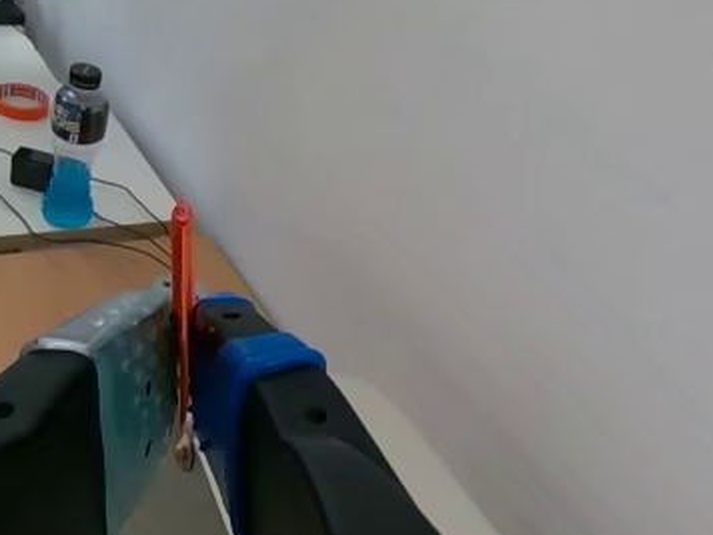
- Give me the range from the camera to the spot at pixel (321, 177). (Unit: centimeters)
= 93.8
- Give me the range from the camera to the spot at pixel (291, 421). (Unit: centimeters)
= 8.9
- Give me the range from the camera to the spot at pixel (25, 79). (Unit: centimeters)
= 130.5
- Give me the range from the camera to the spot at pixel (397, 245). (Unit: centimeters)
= 85.2
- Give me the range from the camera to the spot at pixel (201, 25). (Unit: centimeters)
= 109.4
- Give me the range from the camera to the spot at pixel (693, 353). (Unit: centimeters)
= 62.4
